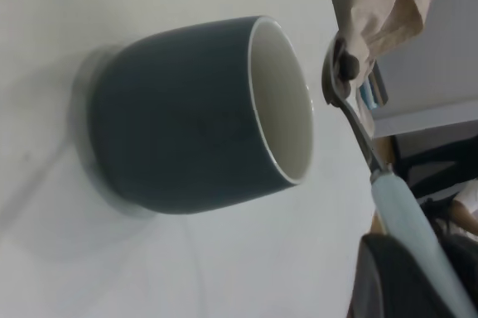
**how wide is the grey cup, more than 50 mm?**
yes

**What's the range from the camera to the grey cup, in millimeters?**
Roughly 211 mm from the viewpoint.

